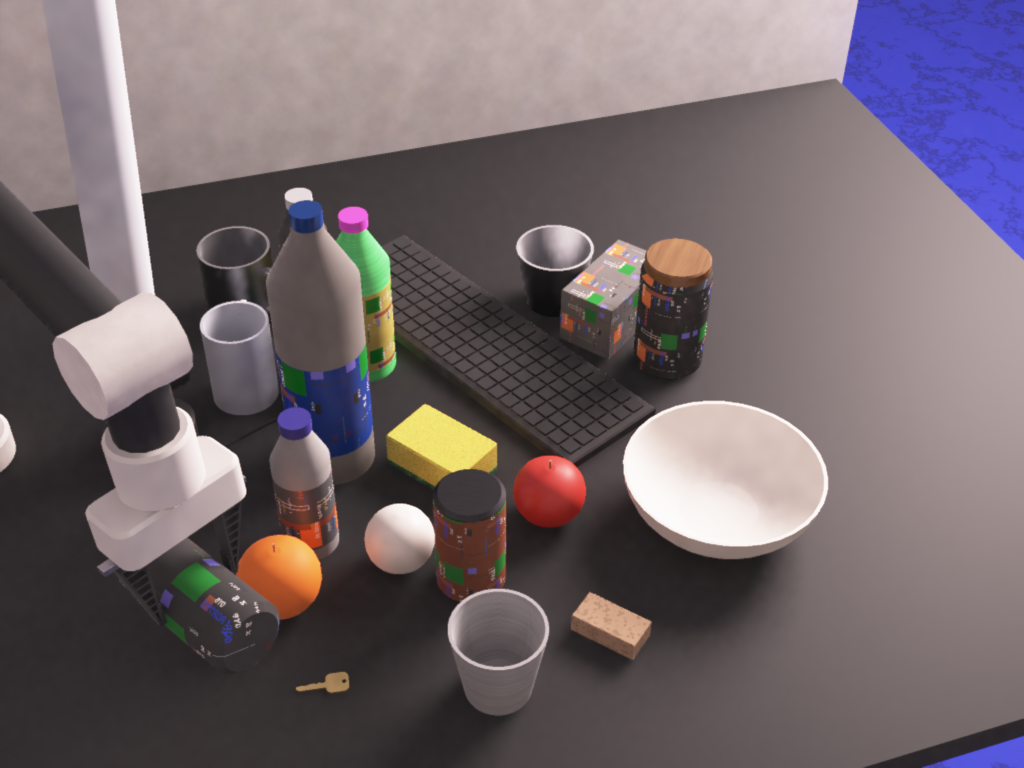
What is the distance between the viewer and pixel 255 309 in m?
1.438

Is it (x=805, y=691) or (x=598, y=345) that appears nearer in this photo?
(x=805, y=691)

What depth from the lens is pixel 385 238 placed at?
1.703 meters

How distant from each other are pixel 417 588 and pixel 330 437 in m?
0.178

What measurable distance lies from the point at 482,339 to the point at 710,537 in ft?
1.212

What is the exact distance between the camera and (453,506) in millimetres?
1190

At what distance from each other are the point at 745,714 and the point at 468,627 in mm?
255

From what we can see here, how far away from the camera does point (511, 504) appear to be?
1.359 metres

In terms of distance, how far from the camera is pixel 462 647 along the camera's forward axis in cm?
117.3

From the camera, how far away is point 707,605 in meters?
1.264

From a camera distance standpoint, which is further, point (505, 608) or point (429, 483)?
point (429, 483)

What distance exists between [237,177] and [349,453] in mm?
605

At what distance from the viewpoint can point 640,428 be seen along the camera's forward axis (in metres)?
1.355

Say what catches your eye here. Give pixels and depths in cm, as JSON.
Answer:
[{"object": "keyboard", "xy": [506, 360], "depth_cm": 150.1}, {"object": "box", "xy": [603, 301], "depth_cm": 149.5}]

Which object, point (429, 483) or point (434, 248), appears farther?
point (434, 248)

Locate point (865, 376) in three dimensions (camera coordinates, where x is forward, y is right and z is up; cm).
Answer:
(151.1, 40.0, 0.8)

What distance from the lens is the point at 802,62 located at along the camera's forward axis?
6.507ft

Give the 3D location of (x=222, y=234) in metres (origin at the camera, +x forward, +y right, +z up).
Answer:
(1.554, -0.337, 0.174)
